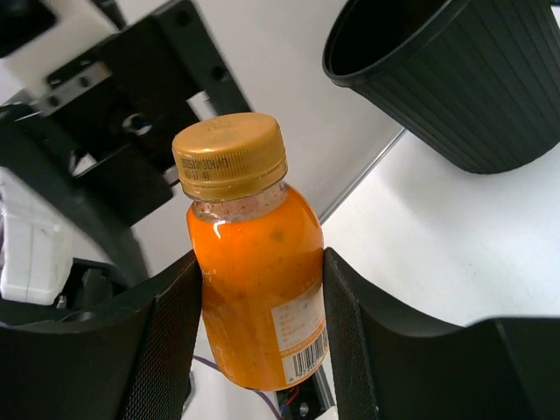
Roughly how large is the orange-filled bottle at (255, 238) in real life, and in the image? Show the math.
True size ≈ 11.5 cm
Opposite edges: (233, 114), (282, 387)
Size in the image = √((282 - 233)² + (387 - 114)²) = 277 px
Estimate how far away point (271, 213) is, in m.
0.121
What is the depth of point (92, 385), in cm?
6.0
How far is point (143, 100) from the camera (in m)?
0.203
